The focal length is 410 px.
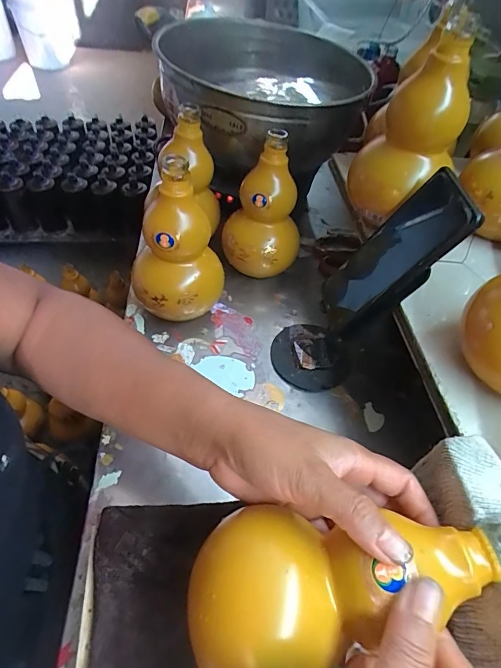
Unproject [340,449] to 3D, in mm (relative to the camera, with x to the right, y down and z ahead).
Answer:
(55, 70, 247)

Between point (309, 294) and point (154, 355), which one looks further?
point (309, 294)

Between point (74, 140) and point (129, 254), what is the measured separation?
473 mm

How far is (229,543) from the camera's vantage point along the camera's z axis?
23.7 cm

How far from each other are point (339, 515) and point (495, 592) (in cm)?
8.8

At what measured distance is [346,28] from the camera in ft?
2.580

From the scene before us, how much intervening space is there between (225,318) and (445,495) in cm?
31.4

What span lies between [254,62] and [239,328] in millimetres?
433

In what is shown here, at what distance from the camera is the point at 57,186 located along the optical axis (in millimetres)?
1238

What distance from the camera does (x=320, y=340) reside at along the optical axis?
1.575ft

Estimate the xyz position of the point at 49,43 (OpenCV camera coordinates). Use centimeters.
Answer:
(-110.9, -160.7, 225.0)

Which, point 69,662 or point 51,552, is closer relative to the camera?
point 69,662

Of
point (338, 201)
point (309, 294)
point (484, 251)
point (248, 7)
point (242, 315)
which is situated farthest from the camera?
point (248, 7)

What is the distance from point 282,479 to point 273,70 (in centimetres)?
73.5

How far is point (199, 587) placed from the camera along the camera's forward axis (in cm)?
23.2

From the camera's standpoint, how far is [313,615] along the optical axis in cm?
20.8

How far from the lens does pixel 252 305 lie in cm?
52.7

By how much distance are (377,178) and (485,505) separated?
30.6 centimetres

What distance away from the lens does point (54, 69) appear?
2311 mm

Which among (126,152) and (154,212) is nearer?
(154,212)

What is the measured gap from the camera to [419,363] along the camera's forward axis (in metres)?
0.334

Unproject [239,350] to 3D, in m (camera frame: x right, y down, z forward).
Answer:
(-0.012, 0.019, 0.468)

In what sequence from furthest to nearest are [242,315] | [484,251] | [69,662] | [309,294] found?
[309,294] → [242,315] → [484,251] → [69,662]
